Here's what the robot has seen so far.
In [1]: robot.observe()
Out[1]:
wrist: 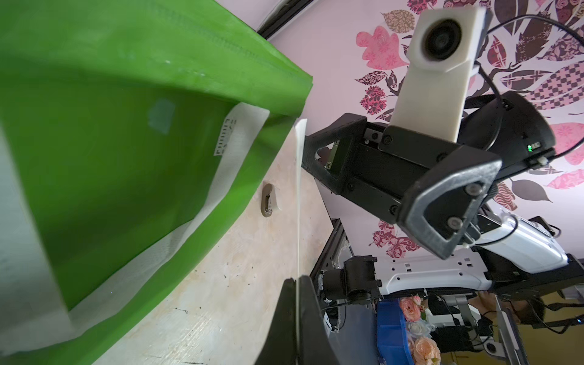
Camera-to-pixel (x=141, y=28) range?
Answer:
6.3 centimeters
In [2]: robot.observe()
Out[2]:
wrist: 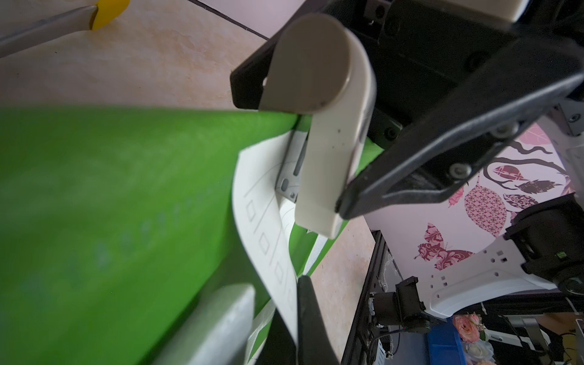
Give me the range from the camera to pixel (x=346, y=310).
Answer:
43.7 centimeters
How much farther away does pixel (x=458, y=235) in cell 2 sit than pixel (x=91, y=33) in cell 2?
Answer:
42.1 centimeters
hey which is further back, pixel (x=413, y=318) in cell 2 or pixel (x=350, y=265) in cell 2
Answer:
pixel (x=350, y=265) in cell 2
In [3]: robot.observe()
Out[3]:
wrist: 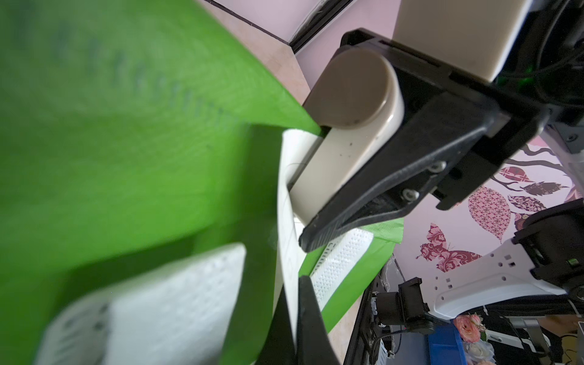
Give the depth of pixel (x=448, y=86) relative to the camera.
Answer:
8.9 centimeters
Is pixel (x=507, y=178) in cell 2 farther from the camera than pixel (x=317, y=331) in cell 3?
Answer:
yep
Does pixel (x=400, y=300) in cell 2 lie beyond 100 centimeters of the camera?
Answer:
nope
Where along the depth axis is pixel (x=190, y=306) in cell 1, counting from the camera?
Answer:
25.5 centimeters
